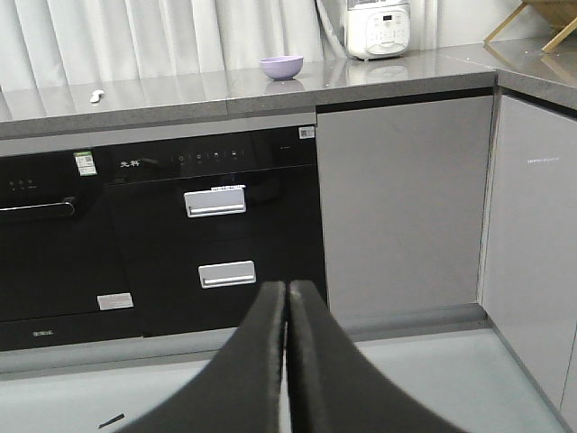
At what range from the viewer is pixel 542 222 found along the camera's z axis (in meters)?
1.00

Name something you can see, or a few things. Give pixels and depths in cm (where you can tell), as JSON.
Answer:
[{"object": "bowl", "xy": [281, 67], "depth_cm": 128.2}, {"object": "white appliance", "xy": [377, 27], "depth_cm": 147.0}, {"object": "spoon", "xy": [95, 95]}]

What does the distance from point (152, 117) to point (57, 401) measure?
35.70 inches

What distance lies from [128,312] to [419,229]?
90.9 centimetres

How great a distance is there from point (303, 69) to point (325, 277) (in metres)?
0.70

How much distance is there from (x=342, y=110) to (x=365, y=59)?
0.49 metres

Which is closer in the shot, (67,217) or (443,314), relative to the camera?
(67,217)

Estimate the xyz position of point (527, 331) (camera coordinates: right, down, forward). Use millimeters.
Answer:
(591, 317, 1121)

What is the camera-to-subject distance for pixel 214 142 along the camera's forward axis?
1.18 metres

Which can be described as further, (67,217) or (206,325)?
(206,325)

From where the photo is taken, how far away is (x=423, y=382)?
1.28 m

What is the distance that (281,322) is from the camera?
95mm

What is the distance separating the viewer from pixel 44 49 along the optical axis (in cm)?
166.4

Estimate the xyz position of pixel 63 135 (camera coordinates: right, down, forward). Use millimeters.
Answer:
(-569, -171, 1153)

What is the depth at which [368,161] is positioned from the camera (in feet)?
3.98

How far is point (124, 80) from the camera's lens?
1.68m

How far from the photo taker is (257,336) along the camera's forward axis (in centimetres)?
8.8

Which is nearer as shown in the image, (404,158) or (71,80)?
(404,158)
